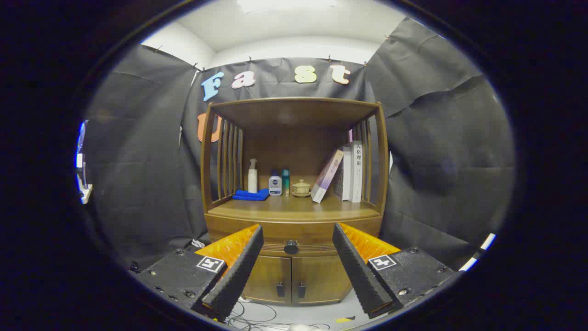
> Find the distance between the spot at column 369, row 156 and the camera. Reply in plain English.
The z-distance from the camera to the spot at column 369, row 156 is 48.0 centimetres.
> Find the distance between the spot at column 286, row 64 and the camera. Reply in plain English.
The z-distance from the camera to the spot at column 286, row 64 is 109.2 centimetres.
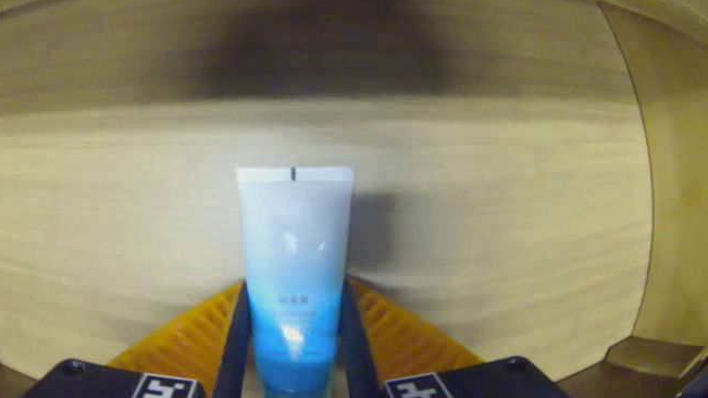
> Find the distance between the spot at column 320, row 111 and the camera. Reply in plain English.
The z-distance from the camera to the spot at column 320, row 111 is 15.9 centimetres.
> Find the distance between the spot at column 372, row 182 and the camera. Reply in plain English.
The z-distance from the camera to the spot at column 372, row 182 is 16.1 centimetres.
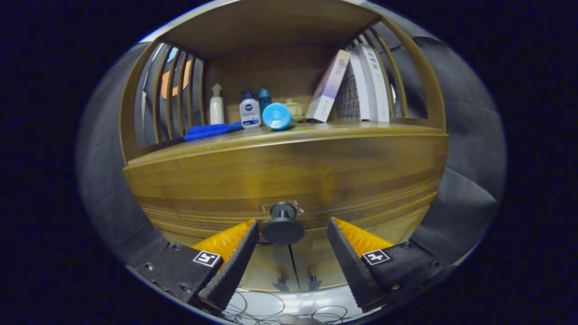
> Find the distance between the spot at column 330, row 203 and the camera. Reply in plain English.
The z-distance from the camera to the spot at column 330, row 203 is 14.5 centimetres.
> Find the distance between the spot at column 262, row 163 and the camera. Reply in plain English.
The z-distance from the camera to the spot at column 262, row 163 is 12.8 centimetres.
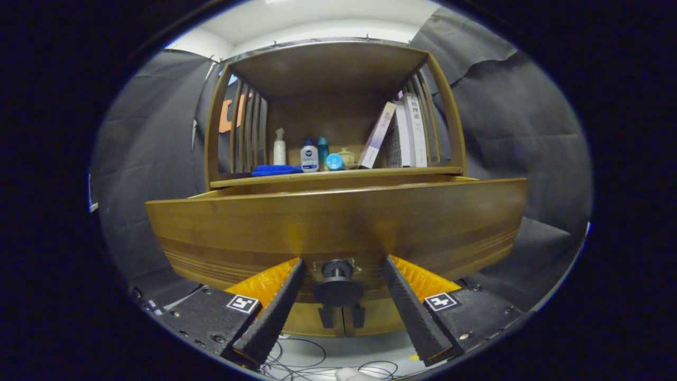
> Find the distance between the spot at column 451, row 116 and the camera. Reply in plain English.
The z-distance from the camera to the spot at column 451, row 116 is 28.1 centimetres.
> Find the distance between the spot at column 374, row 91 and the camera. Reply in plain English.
The z-distance from the camera to the spot at column 374, row 91 is 56.6 centimetres.
